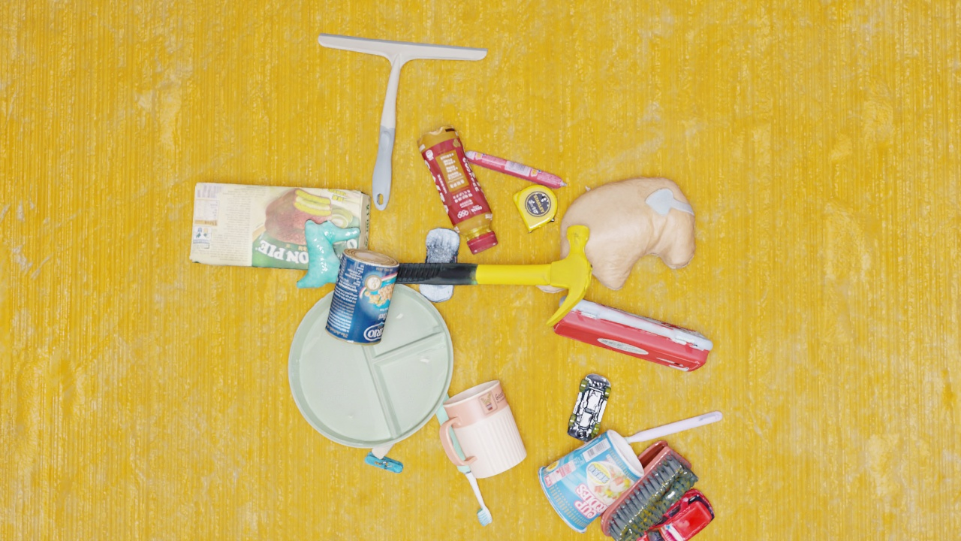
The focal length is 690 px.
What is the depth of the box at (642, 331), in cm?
90.6
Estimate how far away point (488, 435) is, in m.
0.869
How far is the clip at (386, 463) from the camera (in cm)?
96.3
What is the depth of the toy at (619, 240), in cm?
91.5
